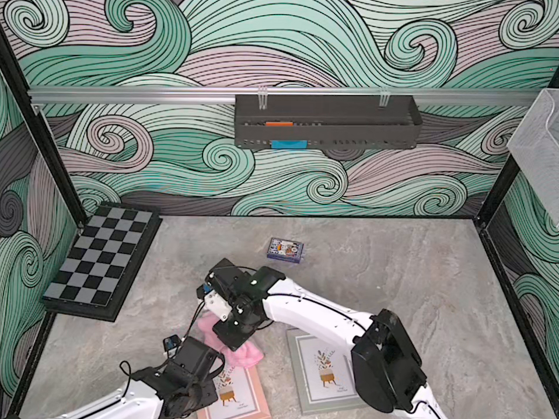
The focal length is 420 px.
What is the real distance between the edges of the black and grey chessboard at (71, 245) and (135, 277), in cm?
20.6
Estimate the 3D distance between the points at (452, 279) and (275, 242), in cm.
47.3
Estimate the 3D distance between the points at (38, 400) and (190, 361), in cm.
43.0
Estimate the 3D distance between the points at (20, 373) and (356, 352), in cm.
80.9
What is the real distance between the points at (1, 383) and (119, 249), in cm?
39.7
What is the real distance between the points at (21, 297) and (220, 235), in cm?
51.5
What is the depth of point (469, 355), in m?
0.963
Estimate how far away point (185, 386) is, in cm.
68.1
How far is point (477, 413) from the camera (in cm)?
87.5
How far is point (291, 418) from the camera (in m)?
0.871
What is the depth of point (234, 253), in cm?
116.2
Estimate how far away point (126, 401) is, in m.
0.563
